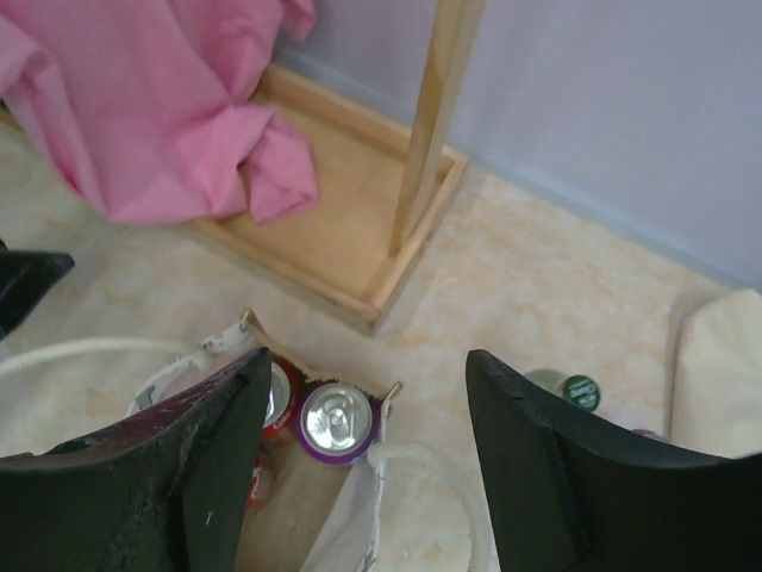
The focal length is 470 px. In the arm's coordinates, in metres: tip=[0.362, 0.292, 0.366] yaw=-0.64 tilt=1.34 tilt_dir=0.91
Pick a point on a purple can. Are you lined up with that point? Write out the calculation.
Purple can: at (331, 420)
Where the gripper would land if it went straight down: (346, 452)
Offset right in the image ≈ -0.012 m
Offset up in the image ≈ 0.023 m
Image right, in the arm's axes = (cos(yaw), sin(yaw)) = (cos(-0.64), sin(-0.64)) = (0.802, -0.597)
Image up, in the arm's axes = (-sin(yaw), cos(yaw)) = (0.597, 0.802)
Move = offset right * image right + offset up * image up = -0.012 * (0.802, -0.597) + 0.023 * (0.597, 0.802) = (0.004, 0.026) m
New position = tip + move = (0.362, 0.292) + (0.004, 0.026) = (0.366, 0.318) m
Length of the move = sqrt(0.004^2 + 0.026^2) = 0.026 m
Lined up (within 0.02 m)? 0.026 >= 0.02, so no
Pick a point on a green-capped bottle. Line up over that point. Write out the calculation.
Green-capped bottle: at (580, 391)
Where the gripper would land if it went straight down: (346, 452)
Offset right in the image ≈ 0.161 m
Offset up in the image ≈ 0.035 m
Image right, in the arm's axes = (cos(yaw), sin(yaw)) = (cos(-0.64), sin(-0.64)) = (0.802, -0.597)
Image up, in the arm's axes = (-sin(yaw), cos(yaw)) = (0.597, 0.802)
Move = offset right * image right + offset up * image up = 0.161 * (0.802, -0.597) + 0.035 * (0.597, 0.802) = (0.150, -0.068) m
New position = tip + move = (0.362, 0.292) + (0.150, -0.068) = (0.512, 0.224) m
Length of the move = sqrt(0.150^2 + (-0.068)^2) = 0.165 m
Lined up before the move (within 0.02 m)? 0.165 >= 0.02, so no
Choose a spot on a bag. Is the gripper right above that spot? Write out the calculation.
Bag: at (298, 524)
Where the gripper would land if it went straight down: (346, 452)
Offset right in the image ≈ -0.039 m
Offset up in the image ≈ -0.049 m
Image right, in the arm's axes = (cos(yaw), sin(yaw)) = (cos(-0.64), sin(-0.64)) = (0.802, -0.597)
Image up, in the arm's axes = (-sin(yaw), cos(yaw)) = (0.597, 0.802)
Move = offset right * image right + offset up * image up = -0.039 * (0.802, -0.597) + (-0.049) * (0.597, 0.802) = (-0.061, -0.016) m
New position = tip + move = (0.362, 0.292) + (-0.061, -0.016) = (0.301, 0.276) m
Length of the move = sqrt((-0.061)^2 + (-0.016)^2) = 0.063 m
Lined up (within 0.02 m)? 0.063 >= 0.02, so no
